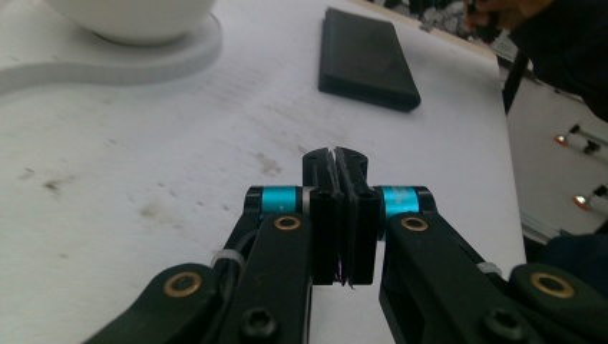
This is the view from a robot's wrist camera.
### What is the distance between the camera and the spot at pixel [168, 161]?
approx. 7 inches

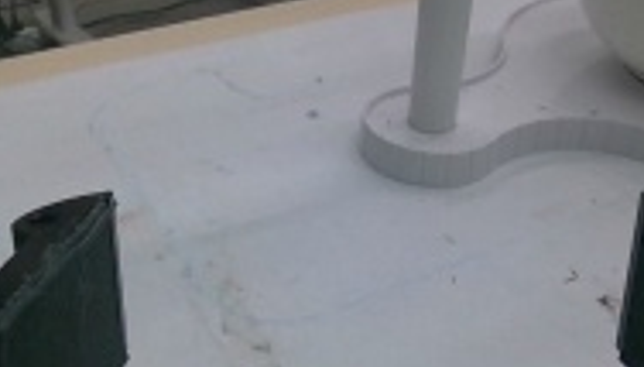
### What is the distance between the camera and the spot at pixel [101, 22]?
approx. 76 inches

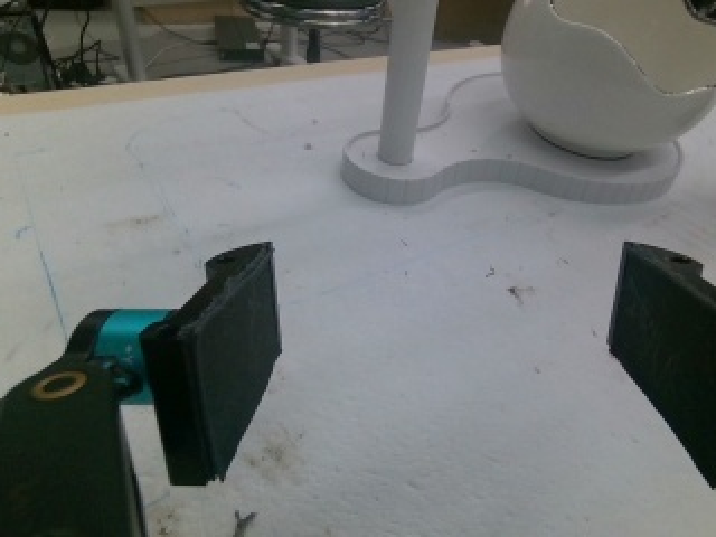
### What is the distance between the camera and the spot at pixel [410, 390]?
approx. 7 inches

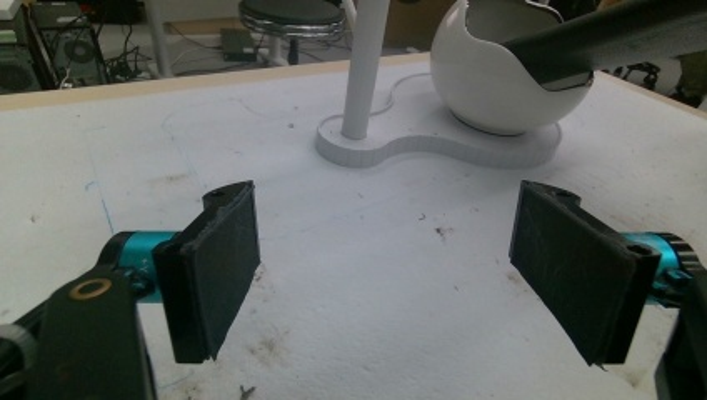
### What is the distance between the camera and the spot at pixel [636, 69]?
approx. 108 inches

